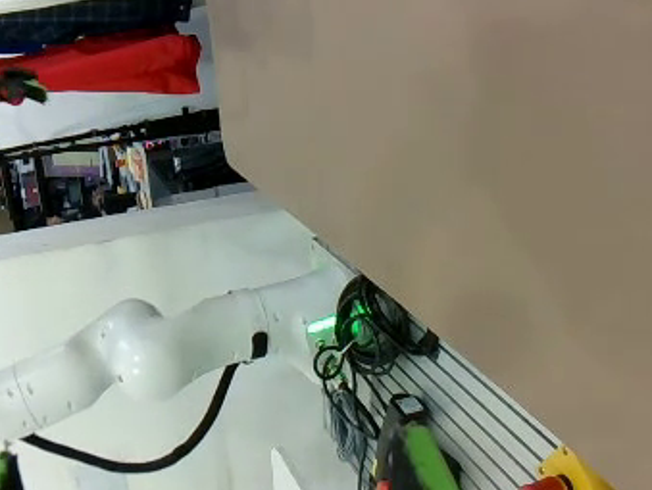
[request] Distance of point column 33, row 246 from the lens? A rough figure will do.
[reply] About 202 centimeters.
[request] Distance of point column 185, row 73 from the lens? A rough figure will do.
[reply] About 194 centimeters.
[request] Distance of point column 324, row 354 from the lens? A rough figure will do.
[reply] About 106 centimeters.
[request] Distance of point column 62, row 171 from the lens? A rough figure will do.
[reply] About 464 centimeters.
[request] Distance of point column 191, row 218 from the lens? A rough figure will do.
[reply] About 222 centimeters.
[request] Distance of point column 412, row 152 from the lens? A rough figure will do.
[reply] About 58 centimeters.
